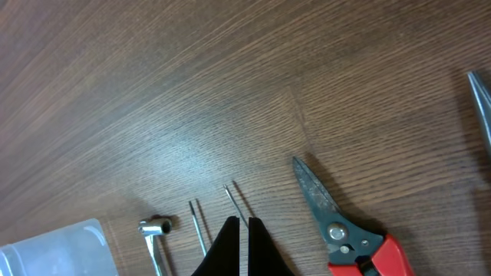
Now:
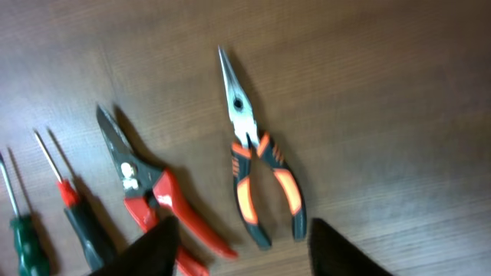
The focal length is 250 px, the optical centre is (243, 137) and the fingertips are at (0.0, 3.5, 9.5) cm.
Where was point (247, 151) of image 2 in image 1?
out of view
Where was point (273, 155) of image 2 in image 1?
out of view
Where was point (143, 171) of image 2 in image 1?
[356, 234]
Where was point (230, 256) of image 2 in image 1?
out of view
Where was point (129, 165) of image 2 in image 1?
[337, 227]
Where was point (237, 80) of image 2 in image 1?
out of view
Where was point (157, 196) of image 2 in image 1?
[378, 267]
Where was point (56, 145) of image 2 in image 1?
[242, 197]
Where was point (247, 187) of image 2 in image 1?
out of view
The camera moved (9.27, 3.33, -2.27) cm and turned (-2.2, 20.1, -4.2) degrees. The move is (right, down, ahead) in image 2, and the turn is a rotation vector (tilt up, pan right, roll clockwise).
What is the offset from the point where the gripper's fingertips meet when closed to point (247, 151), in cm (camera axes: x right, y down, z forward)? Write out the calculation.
In image 1: out of view, so can't triangulate
Estimated depth: about 19.5 cm
Right of the camera = (x - centre x) * depth / focal length = (247 - 243) * 19.5 / 250 = 0.3 cm
Down from the camera = (y - centre y) * depth / focal length = (151 - 137) * 19.5 / 250 = 1.1 cm
From the fingertips = (right, down, depth) - fingertips = (0.3, 1.1, 19.5) - (0.0, 3.5, 9.5) = (0.3, -2.4, 10.0) cm
Between the fingers? no
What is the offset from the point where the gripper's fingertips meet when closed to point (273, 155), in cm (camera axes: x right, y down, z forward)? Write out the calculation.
In image 1: out of view, so can't triangulate
Estimated depth: about 19.4 cm
Right of the camera = (x - centre x) * depth / focal length = (273 - 243) * 19.4 / 250 = 2.3 cm
Down from the camera = (y - centre y) * depth / focal length = (155 - 137) * 19.4 / 250 = 1.4 cm
From the fingertips = (right, down, depth) - fingertips = (2.3, 1.4, 19.4) - (0.0, 3.5, 9.5) = (2.3, -2.1, 9.9) cm
Between the fingers? no
